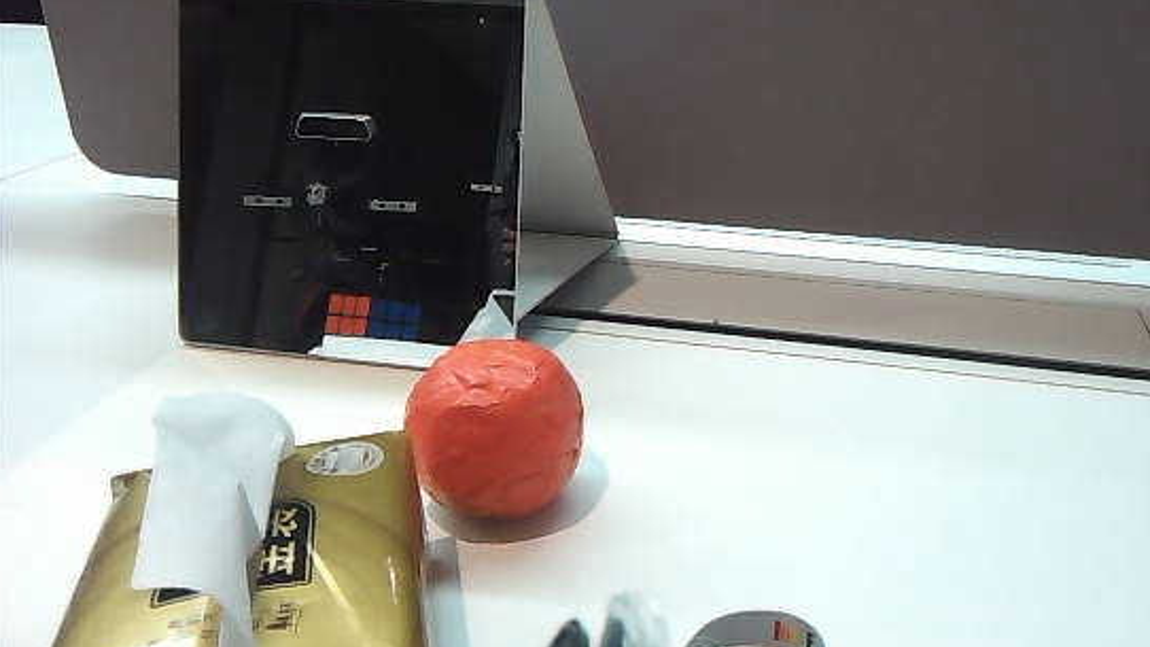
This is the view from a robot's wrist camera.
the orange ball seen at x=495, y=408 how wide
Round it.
7 cm
